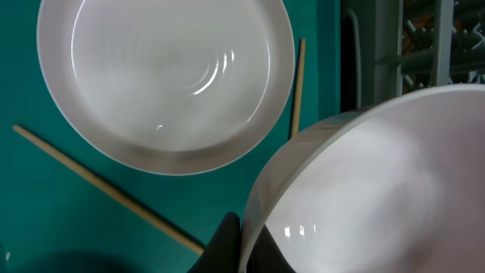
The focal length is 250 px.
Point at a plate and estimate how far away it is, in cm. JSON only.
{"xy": [167, 70], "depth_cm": 20.2}
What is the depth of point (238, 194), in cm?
22.9
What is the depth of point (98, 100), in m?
0.189
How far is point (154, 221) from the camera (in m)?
0.212
